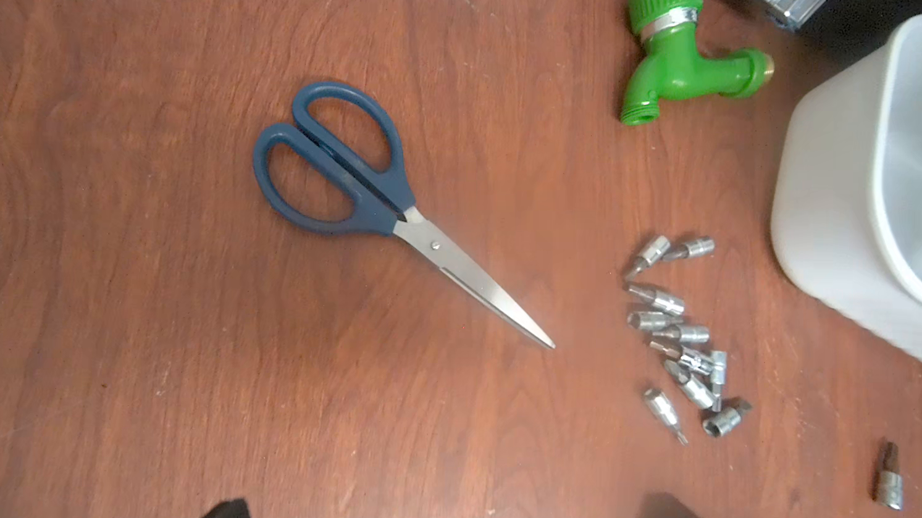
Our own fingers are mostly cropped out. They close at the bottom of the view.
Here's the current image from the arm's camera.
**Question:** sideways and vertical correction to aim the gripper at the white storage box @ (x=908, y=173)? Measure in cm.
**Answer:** Right by 34.3 centimeters, up by 1.1 centimeters.

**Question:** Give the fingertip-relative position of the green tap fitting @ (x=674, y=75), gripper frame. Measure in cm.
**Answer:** Right by 12.7 centimeters, up by 7.6 centimeters, forward by 19.4 centimeters.

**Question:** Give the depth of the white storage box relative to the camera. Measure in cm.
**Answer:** 30.9 centimeters.

